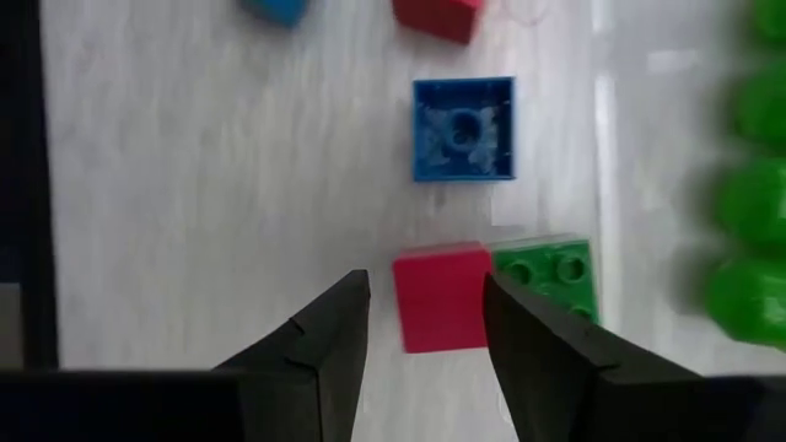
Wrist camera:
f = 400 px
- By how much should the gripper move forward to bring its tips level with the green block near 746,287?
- approximately 9 mm
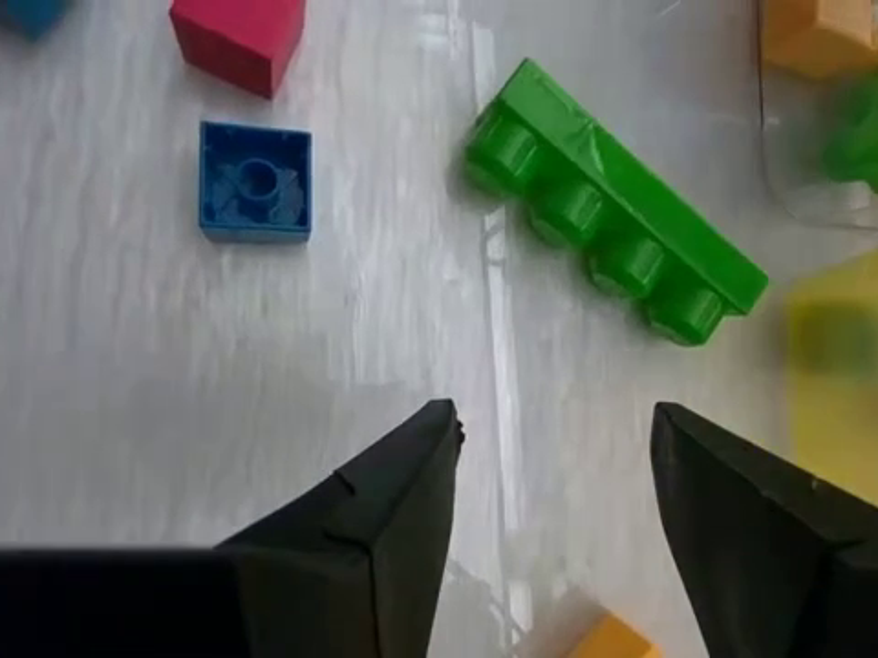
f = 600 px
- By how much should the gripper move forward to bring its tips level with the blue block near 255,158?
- approximately 92 mm
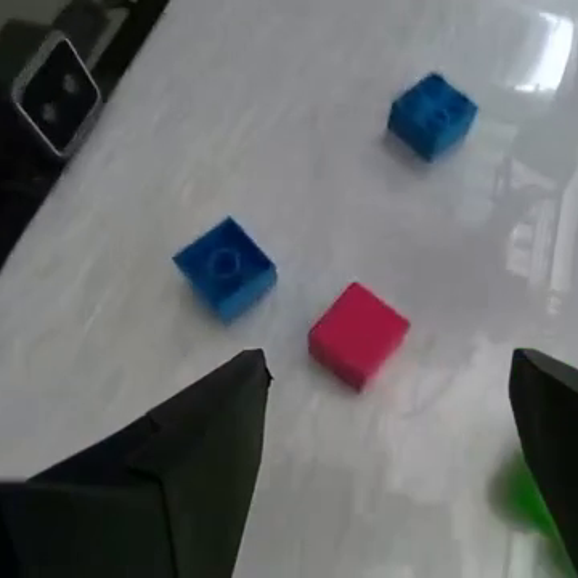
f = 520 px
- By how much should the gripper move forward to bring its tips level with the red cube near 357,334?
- approximately 90 mm
